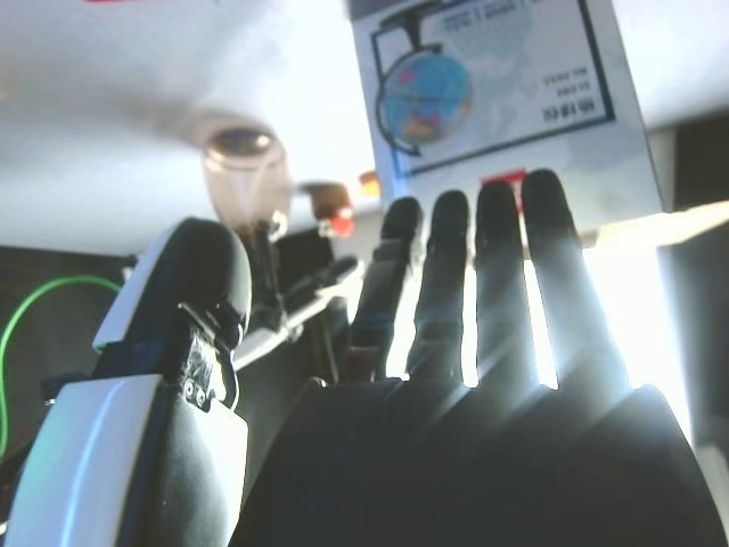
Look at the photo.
Let me know the depth of the surface at (567, 136).
19.6 cm.

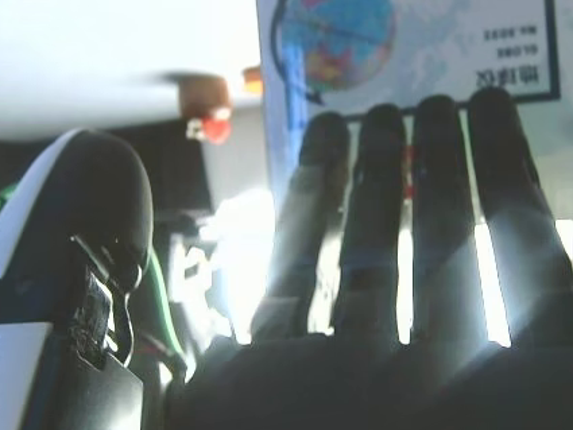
Let me know the depth of the surface at (324, 61).
20.7 cm.

